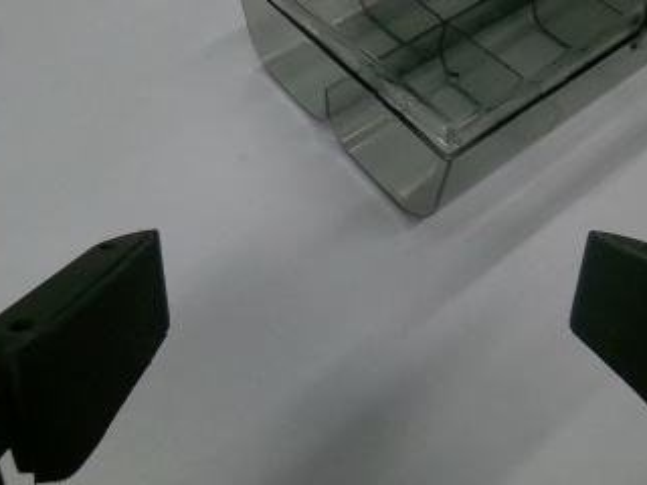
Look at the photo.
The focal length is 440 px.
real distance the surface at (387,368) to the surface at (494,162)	88 millimetres
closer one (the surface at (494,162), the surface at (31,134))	the surface at (494,162)
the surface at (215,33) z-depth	225 millimetres
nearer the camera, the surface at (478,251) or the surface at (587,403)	the surface at (587,403)
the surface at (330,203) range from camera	174 millimetres
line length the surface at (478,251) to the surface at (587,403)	60 millimetres
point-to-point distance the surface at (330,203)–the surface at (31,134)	142 millimetres
